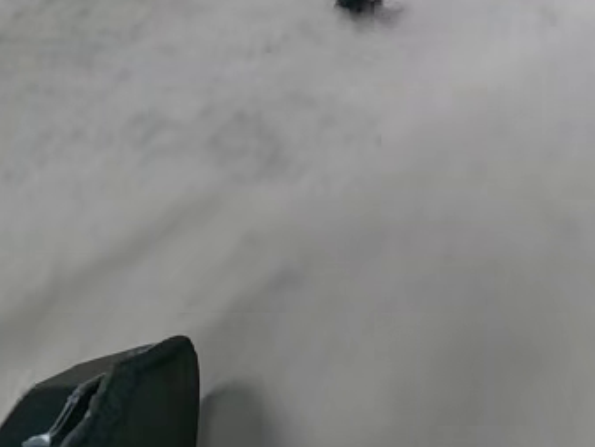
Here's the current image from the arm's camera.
The estimated depth of point 424,361 from the camera is 105 mm.
Relative to the camera, point 576,271 sits at a depth of 112 mm.
The depth of point 414,92 is 153 mm.
Between point 272,433 and point 214,294, the object deeper in the scene is point 214,294.
As the crow flies, point 484,393 to point 272,433 is 32 mm.
Looking through the camera, point 484,393 is about 100 mm away.
